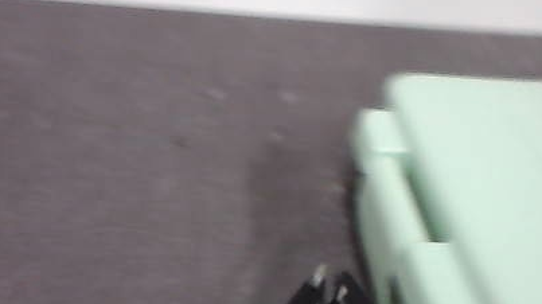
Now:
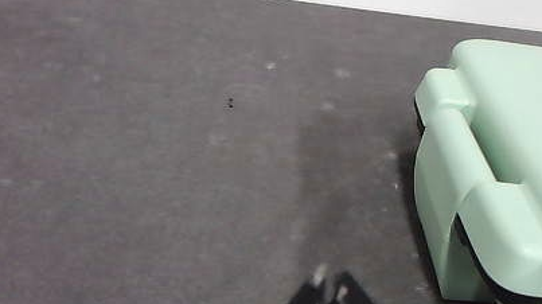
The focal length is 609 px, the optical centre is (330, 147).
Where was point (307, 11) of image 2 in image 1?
[253, 28]
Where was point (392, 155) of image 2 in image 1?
[337, 188]
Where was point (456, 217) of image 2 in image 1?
[392, 274]
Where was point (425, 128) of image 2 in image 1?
[363, 175]
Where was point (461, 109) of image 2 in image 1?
[396, 157]
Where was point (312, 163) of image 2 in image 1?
[262, 203]
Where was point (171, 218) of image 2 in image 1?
[125, 278]
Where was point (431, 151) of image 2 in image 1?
[368, 201]
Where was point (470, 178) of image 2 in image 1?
[402, 238]
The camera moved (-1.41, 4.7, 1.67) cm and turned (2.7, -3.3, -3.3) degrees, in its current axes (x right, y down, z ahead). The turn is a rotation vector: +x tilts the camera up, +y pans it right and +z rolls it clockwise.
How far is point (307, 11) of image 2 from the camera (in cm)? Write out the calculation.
In image 1: (253, 28)
Lens distortion: small
Without the rotation = (253, 28) rotated by (-2.7, 3.3, 3.3) degrees = (295, 55)
Disparity in y = 55 - 11 = 44 px
Pixels from centre = 55 - 147 = -92 px
Depth = (focal length * move down - pixels from centre * move ahead) / disparity = (609 * 4.7 - (-92) * 1.67) / 44 = (2862.3 - (-153.64)) / 44 = 3015.94 / 44 = 68.5 cm
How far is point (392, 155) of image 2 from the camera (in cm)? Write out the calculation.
In image 1: (337, 188)
Lens distortion: small
Without the rotation = (337, 188) rotated by (-2.7, 3.3, 3.3) degrees = (369, 218)
Disparity in y = 218 - 155 = 63 px
Pixels from centre = 218 - 147 = 71 px
Depth = (focal length * move down - pixels from centre * move ahead) / disparity = (609 * 4.7 - 71 * 1.67) / 63 = (2862.3 - 118.57) / 63 = 2743.73 / 63 = 43.6 cm
